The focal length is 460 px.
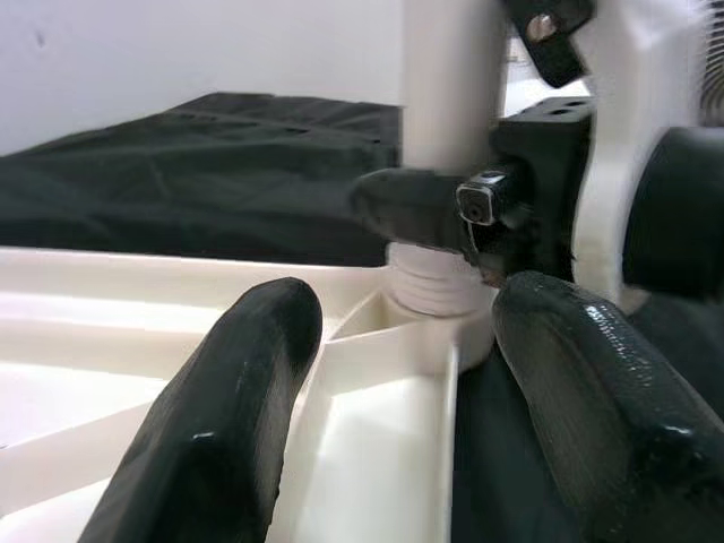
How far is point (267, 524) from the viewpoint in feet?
0.226

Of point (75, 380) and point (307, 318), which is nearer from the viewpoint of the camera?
point (307, 318)

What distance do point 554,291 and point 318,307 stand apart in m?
0.049

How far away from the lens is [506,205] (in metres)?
0.131

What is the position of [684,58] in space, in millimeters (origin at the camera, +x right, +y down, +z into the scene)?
(74, -50, 106)

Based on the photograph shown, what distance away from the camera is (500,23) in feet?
0.482

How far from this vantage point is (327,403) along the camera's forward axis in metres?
0.192

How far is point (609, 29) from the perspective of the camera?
10.3cm

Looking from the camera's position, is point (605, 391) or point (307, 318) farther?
point (307, 318)

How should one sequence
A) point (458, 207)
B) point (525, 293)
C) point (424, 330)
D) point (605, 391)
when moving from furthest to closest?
point (424, 330)
point (458, 207)
point (525, 293)
point (605, 391)

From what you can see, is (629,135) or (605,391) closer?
(605,391)

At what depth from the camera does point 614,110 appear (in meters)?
0.108

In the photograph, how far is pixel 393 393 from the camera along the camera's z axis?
0.635ft

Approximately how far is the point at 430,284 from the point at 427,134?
64mm

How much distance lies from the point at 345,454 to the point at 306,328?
0.097 m

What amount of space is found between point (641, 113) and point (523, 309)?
60 mm

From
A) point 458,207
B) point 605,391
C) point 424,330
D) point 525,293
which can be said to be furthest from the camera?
point 424,330

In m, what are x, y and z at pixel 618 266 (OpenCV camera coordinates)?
(0.062, -0.001, 0.112)

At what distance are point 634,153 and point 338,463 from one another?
5.36 inches

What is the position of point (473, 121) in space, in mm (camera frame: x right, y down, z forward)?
(40, -56, 170)

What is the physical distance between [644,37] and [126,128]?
52.2cm

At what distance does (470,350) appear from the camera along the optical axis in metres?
0.202

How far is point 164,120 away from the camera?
0.534 metres
